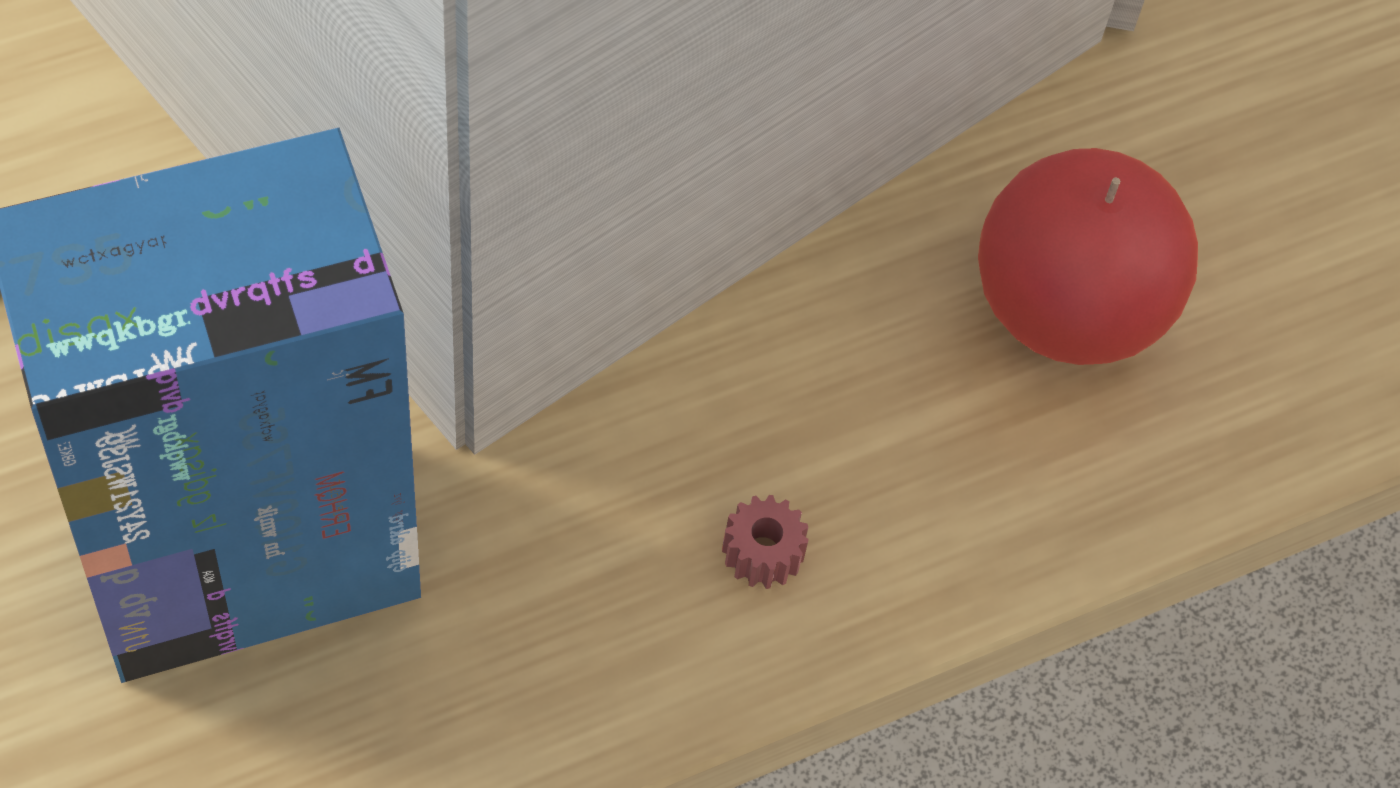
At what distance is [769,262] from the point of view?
0.812m

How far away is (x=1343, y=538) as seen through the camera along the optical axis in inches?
60.18

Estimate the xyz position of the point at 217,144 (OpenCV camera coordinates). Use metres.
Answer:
(-0.156, -0.081, 0.797)

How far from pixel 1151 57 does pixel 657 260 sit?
0.220 meters

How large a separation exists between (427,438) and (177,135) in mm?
143

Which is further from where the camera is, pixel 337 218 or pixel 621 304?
pixel 621 304

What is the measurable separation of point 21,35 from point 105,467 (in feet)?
0.903

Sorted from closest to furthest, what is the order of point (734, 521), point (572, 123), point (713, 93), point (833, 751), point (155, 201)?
point (155, 201), point (572, 123), point (713, 93), point (734, 521), point (833, 751)

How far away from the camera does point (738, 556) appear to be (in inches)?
29.21

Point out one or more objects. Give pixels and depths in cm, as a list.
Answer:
- gear (767, 526): 75.4 cm

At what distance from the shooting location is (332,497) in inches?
26.34

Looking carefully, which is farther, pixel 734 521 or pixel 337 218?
pixel 734 521

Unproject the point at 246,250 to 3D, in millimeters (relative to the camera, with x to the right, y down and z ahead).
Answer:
(-112, -35, 607)

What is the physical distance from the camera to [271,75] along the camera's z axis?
0.713 metres

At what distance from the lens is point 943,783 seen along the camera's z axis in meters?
1.428

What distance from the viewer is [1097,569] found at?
0.764m

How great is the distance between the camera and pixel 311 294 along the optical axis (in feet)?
1.975

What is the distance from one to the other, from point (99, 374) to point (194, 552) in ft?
0.312
